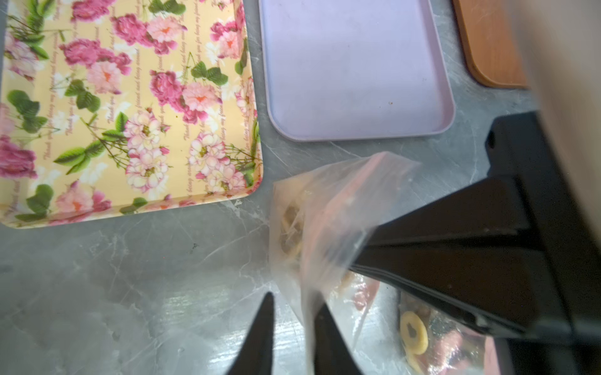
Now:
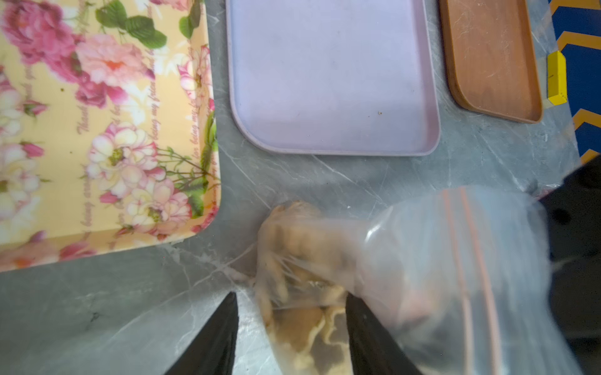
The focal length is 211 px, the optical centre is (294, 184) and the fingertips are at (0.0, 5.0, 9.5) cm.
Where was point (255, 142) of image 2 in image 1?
[286, 136]
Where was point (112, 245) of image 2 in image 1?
[203, 200]
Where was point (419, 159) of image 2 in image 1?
[436, 138]
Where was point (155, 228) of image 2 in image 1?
[225, 193]
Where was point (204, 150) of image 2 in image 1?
[252, 144]
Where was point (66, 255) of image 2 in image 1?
[182, 204]
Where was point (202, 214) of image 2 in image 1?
[252, 184]
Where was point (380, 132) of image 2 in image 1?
[392, 118]
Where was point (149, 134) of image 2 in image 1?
[220, 137]
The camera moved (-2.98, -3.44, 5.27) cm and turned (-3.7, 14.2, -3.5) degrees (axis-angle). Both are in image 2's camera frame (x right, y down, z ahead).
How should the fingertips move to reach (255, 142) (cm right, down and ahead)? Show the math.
Same point in image 1: (286, 136)
Lens distortion: small
With the camera's turn undone = (286, 136) rotated by (3.7, -14.2, 3.5) degrees = (235, 117)
Shift in y = 117 - 142 = -25 px
Pixels from centre = 117 - 184 = -67 px
Depth = (focal length · move down - pixels from centre · move ahead) / shift = (211 · (-3.44) - (-67) · 5.27) / (-25) = (-725.84 - (-353.09)) / (-25) = -372.75 / (-25) = 14.9 cm
Right of the camera ≈ -2.7 cm
Down from the camera ≈ -2.7 cm
Offset = (right, down, depth) - fingertips = (-2.7, -2.7, 14.9) - (0.0, 5.0, 9.5) = (-2.7, -7.7, 5.4) cm
Between the fingers? no
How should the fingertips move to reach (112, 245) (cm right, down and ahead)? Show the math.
Same point in image 1: (203, 200)
Lens distortion: small
With the camera's turn undone = (203, 200) rotated by (3.7, -14.2, 3.5) degrees = (132, 180)
Shift in y = 180 - 245 = -65 px
Pixels from centre = 180 - 184 = -4 px
Depth = (focal length · move down - pixels from centre · move ahead) / shift = (211 · (-3.44) - (-4) · 5.27) / (-65) = (-725.84 - (-21.08)) / (-65) = -704.76 / (-65) = 10.8 cm
Right of the camera = (x - centre x) · depth / focal length = (112 - 294) · 10.8 / 211 = -9.3 cm
Down from the camera = (y - centre y) · depth / focal length = (245 - 184) · 10.8 / 211 = 3.1 cm
Offset = (right, down, depth) - fingertips = (-9.3, 3.1, 10.8) - (0.0, 5.0, 9.5) = (-9.3, -1.9, 1.3) cm
Between the fingers? no
